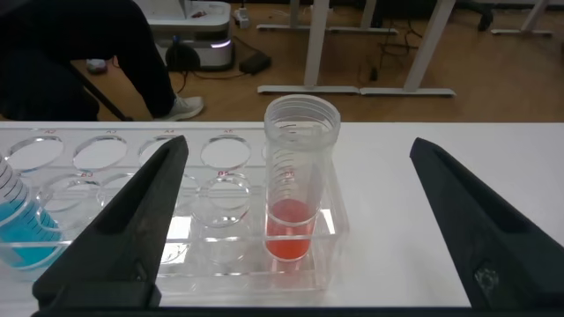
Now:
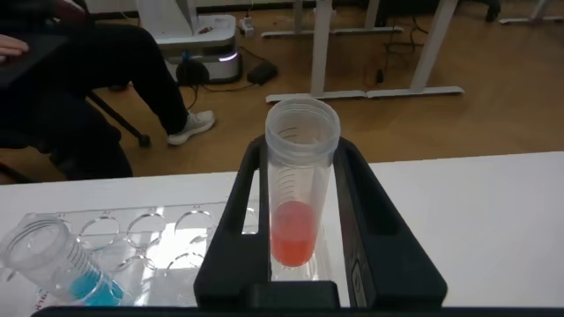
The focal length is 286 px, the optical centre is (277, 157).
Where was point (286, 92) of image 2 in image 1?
[279, 83]
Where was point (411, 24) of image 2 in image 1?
[406, 27]
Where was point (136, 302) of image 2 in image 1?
hidden
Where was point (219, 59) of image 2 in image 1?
[212, 45]
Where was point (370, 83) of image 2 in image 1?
[364, 80]
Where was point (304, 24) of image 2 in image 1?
[300, 19]
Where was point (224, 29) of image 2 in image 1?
[218, 15]
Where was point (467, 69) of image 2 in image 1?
[459, 73]
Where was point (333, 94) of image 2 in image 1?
[327, 89]
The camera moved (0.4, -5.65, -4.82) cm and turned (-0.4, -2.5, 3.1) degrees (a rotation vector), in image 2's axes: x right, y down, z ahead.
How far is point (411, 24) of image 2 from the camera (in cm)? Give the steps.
Match in image 1: (406, 27)
Lens distortion: small
With the camera's turn undone = (406, 27) rotated by (0.4, 2.5, -3.1) degrees = (414, 15)
Shift in y = 15 - 24 = -9 px, too small to triangulate
Depth by eye ~ 248.9 cm
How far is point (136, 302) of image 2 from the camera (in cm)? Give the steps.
Match in image 1: hidden, so can't triangulate
Depth by eye ~ 24.1 cm
